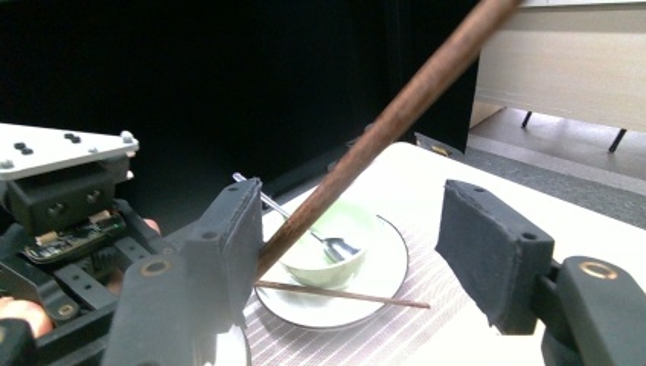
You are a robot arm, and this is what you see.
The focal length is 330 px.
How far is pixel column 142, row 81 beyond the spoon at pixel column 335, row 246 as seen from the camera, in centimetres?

68.0 centimeters.

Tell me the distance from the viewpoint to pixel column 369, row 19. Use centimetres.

153.0 centimeters.

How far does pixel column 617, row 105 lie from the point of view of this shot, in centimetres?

122.4 centimeters.

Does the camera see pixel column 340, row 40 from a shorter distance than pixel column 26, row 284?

No.

